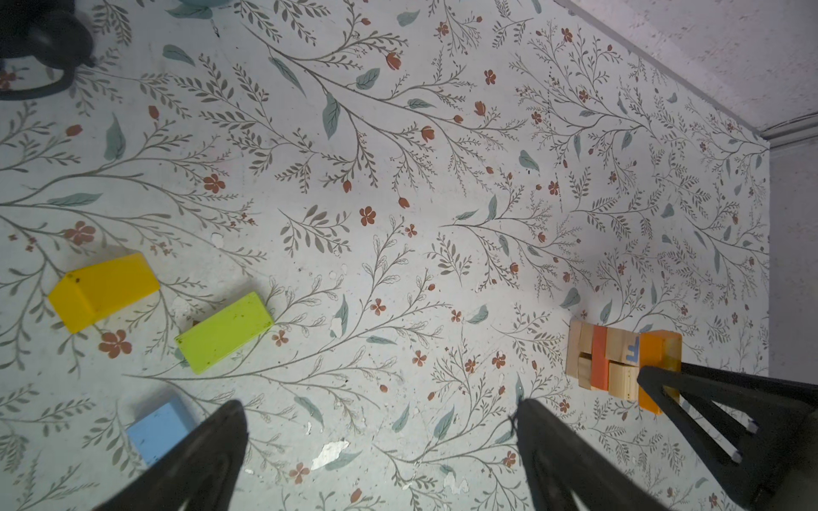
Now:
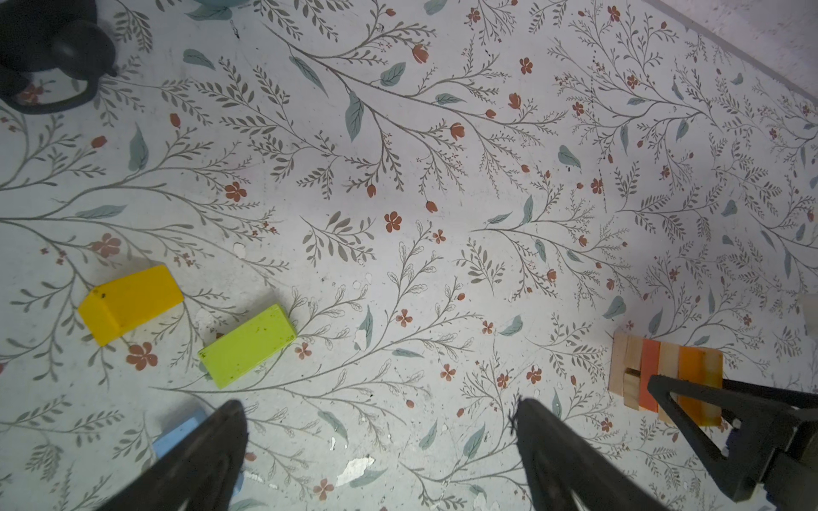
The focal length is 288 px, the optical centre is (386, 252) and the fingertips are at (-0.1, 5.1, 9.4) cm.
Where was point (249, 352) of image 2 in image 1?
[226, 339]
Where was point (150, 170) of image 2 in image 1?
[127, 160]
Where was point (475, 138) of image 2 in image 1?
[444, 141]
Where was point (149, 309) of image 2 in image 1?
[124, 297]
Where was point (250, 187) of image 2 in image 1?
[228, 179]
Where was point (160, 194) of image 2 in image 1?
[137, 183]
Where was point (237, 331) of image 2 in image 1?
[214, 319]
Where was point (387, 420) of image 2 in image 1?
[361, 404]
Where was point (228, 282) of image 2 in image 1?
[205, 271]
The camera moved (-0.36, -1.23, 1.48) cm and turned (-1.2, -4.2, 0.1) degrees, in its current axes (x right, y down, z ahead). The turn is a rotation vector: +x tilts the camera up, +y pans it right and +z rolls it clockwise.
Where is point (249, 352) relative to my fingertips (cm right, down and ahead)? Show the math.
Same point in image 1: (226, 339)
Lens distortion: small
Without the rotation = (226, 339) rotated by (1.2, 4.2, -0.1) degrees = (254, 330)
Parallax in y = 330 - 352 = -22 px
Pixels from centre = 330 - 252 = 78 px
Depth = (focal length · move down - pixels from centre · move ahead) / parallax = (288 · (-1.23) - 78 · 1.48) / (-22) = (-354.24 - 115.44) / (-22) = -469.68 / (-22) = 21.3 cm
Right of the camera ≈ -10.1 cm
Down from the camera ≈ 6.9 cm
From the fingertips = (right, down, depth) - fingertips = (-10.1, 6.9, 21.3) - (-0.1, 5.1, 9.4) = (-10.0, 1.8, 11.9) cm
If I closed now, would that point be between the fingertips? no
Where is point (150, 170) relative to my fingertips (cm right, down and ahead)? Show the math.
Same point in image 1: (127, 160)
Lens distortion: small
Without the rotation = (127, 160) rotated by (1.2, 4.2, -0.1) degrees = (161, 159)
Parallax in x = 161 - 150 = 11 px
Pixels from centre = 161 - 386 = -225 px
Depth = (focal length · move right - pixels from centre · move ahead) / parallax = (288 · (-0.36) - (-225) · 1.48) / 11 = (-103.68 - (-333)) / 11 = 229.32 / 11 = 20.8 cm
Right of the camera ≈ -17.0 cm
Down from the camera ≈ -5.5 cm
From the fingertips = (right, down, depth) - fingertips = (-17.0, -5.5, 20.8) - (-0.1, 5.1, 9.4) = (-16.9, -10.6, 11.4) cm
If I closed now, would that point be between the fingertips? no
